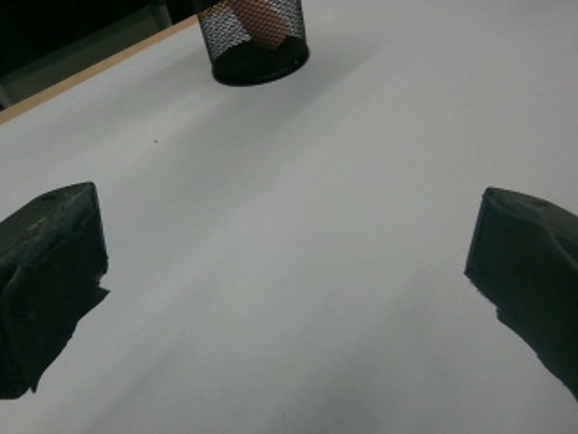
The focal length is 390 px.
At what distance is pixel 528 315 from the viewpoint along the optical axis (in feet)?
0.261

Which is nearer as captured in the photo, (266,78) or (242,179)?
(242,179)

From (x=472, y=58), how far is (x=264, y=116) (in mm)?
149

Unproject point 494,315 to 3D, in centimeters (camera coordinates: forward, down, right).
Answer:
(13.9, 3.4, 7.0)

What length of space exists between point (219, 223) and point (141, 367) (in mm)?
77

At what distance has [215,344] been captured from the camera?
0.477ft

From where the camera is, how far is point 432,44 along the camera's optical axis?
0.306 meters

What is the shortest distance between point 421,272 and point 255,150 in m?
0.125

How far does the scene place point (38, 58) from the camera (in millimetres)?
1439

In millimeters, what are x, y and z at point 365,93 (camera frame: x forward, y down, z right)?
(268, -83, 51)

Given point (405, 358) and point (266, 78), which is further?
point (266, 78)

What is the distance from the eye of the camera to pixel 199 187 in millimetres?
220

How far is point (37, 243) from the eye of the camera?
67 millimetres

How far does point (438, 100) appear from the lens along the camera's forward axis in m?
0.247

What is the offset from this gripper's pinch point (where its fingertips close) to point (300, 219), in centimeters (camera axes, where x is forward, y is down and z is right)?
(7.6, -0.1, 0.4)

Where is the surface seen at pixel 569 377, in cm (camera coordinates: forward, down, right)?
(7.2, 2.8, 4.9)

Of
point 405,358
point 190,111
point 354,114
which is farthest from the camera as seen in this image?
point 190,111

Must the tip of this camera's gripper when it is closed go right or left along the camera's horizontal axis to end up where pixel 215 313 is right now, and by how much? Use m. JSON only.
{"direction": "left", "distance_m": 0.031}

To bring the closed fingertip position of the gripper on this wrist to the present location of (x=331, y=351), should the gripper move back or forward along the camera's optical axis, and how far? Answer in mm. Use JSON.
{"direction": "forward", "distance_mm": 26}

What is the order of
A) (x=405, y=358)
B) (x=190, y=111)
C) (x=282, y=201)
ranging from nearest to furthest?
(x=405, y=358) → (x=282, y=201) → (x=190, y=111)

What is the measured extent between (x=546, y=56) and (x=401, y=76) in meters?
0.089

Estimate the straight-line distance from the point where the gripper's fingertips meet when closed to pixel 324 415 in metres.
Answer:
0.061

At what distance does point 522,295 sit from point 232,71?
0.912ft

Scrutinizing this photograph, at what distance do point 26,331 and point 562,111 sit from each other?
25.7 centimetres

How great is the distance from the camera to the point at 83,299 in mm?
80

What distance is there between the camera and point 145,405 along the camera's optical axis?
0.432 ft

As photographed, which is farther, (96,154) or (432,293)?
(96,154)
